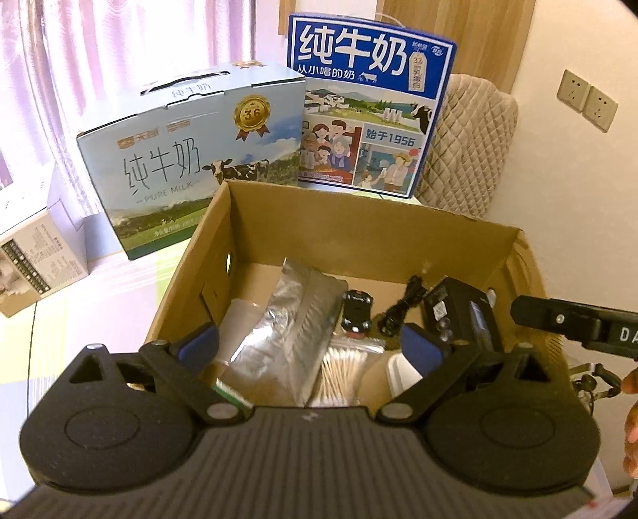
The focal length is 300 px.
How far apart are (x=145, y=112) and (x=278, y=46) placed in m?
0.728

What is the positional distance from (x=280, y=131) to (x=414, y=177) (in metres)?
0.239

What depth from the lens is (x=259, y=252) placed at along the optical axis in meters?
0.365

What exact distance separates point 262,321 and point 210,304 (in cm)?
5.5

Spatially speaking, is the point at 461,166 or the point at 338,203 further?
the point at 461,166

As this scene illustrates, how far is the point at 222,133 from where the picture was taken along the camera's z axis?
318 mm

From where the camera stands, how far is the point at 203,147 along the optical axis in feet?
1.042

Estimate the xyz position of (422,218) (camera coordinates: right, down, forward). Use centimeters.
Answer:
(11.4, -3.8, 28.9)

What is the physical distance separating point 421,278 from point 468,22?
21.67 inches

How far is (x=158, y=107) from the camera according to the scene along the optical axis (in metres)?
0.251

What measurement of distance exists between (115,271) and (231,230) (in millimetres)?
197

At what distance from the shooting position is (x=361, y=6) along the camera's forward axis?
1.261 feet

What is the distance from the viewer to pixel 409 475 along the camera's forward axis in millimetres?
41

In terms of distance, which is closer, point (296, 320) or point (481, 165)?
point (296, 320)

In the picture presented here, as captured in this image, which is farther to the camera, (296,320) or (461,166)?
(461,166)

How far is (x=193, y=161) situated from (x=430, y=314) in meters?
0.326

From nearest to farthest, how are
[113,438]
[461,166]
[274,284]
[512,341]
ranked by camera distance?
[113,438] → [512,341] → [274,284] → [461,166]

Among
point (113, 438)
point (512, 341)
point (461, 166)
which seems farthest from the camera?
point (461, 166)

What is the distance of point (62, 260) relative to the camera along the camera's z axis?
29.8 centimetres

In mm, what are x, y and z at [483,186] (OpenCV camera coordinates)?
(500, -202, 747)

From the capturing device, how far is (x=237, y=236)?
1.136 ft

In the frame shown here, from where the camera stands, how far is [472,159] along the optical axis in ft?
2.161

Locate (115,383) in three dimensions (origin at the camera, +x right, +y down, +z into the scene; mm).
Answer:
(-53, 35, 63)
